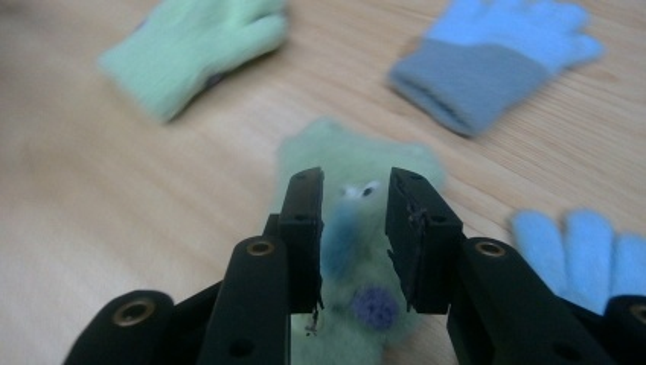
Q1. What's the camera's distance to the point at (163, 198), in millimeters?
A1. Approximately 154 millimeters.

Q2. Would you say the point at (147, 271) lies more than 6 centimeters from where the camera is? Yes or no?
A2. Yes.

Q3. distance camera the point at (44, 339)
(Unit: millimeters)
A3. Approximately 127 millimeters.

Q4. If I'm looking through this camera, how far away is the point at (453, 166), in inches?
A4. The depth is 6.4 inches.

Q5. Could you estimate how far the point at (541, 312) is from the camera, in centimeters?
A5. 5.2 centimeters or so.

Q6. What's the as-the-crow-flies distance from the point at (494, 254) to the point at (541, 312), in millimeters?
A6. About 16 millimeters, straight-line.

